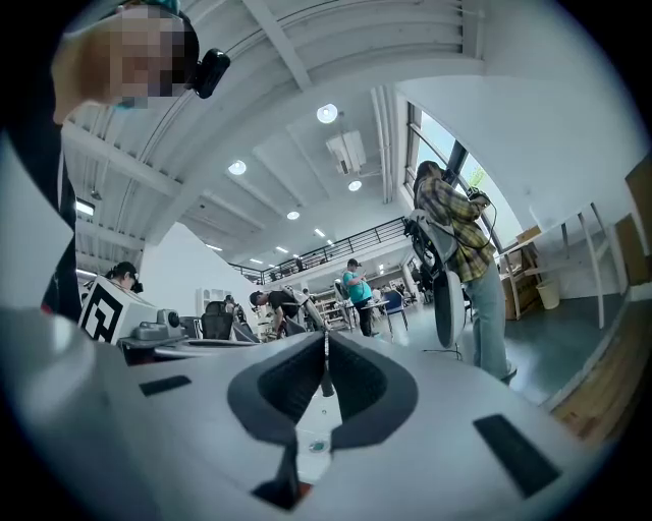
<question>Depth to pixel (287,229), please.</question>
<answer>6.79 m</answer>
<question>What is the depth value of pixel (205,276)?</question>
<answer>3.30 m</answer>
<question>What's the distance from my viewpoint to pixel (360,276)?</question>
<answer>2.74 m</answer>
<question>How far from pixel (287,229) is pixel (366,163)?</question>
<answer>4.25 m</answer>
